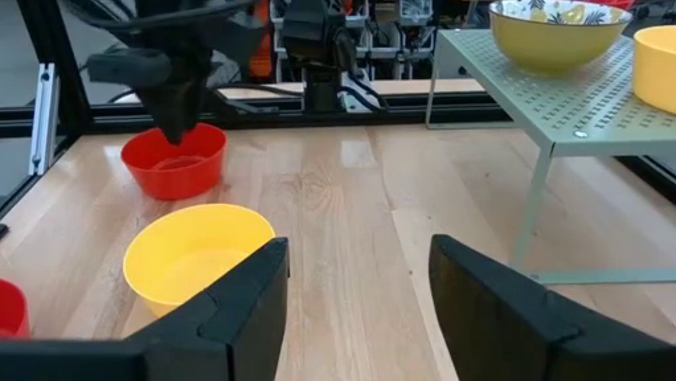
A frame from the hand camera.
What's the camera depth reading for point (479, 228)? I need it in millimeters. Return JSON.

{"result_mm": 436}

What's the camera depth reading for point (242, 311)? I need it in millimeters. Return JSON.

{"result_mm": 66}

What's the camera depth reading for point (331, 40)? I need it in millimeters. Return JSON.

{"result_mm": 553}

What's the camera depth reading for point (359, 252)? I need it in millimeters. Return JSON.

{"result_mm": 406}

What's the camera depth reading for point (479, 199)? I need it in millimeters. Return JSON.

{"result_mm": 480}

